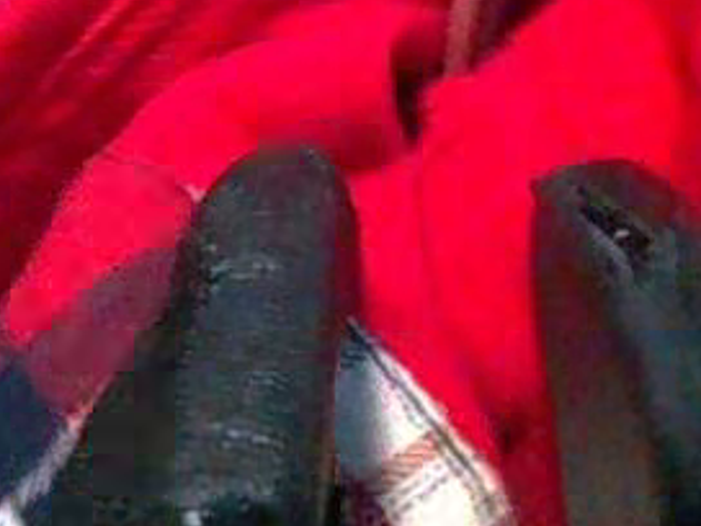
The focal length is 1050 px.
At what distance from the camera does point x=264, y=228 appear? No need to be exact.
3 inches

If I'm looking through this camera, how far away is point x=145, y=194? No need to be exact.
4 inches

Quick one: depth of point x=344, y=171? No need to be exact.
4 inches

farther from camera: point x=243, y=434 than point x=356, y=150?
No

